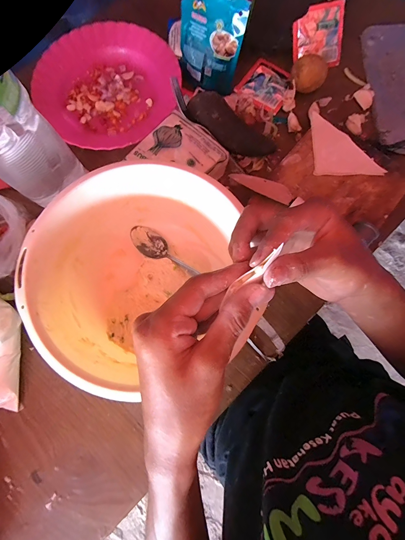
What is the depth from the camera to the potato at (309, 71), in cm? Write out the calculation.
Edges: (309, 54), (309, 93)
True span across the line of sight ~ 6.0 cm
Apparent span = 93 - 54 = 39 px
Focal length ~ 260 px
Distance from the camera = focal length * true span / apparent span = 260 * 6.0 / 39 = 40.0 cm
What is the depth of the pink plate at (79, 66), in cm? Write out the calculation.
Edges: (31, 81), (181, 81)
True span across the line of sight ~ 23.0 cm
Apparent span = 181 - 31 = 150 px
Distance from the camera = focal length * true span / apparent span = 260 * 23.0 / 150 = 39.9 cm
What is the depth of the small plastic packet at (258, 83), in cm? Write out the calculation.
Edges: (241, 79), (282, 105)
True span across the line of sight ~ 7.8 cm
Apparent span = sqrt((282 - 241)**2 + (105 - 79)**2) = 49 px
Distance from the camera = focal length * true span / apparent span = 260 * 7.8 / 49 = 41.4 cm
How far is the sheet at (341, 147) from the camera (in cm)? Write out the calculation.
Edges: (313, 171), (386, 171)
True span across the line of sight ~ 10.7 cm
Apparent span = 386 - 313 = 73 px
Distance from the camera = focal length * true span / apparent span = 260 * 10.7 / 73 = 38.1 cm
